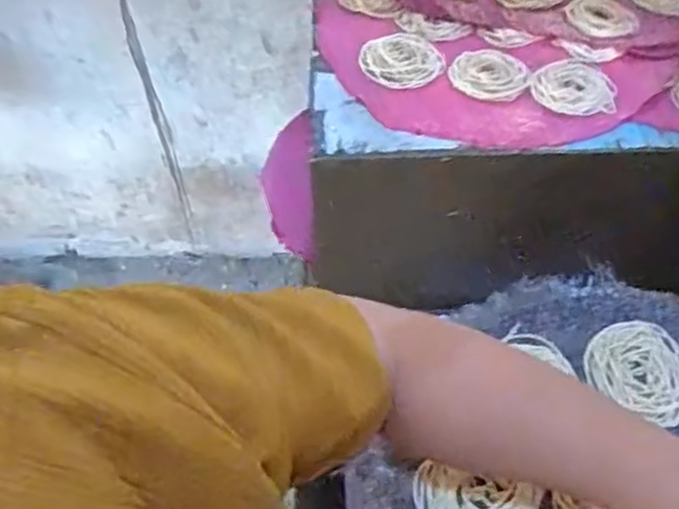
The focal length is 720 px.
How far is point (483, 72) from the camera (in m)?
0.691
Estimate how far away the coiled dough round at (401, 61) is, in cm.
70.1
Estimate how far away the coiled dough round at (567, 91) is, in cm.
68.3
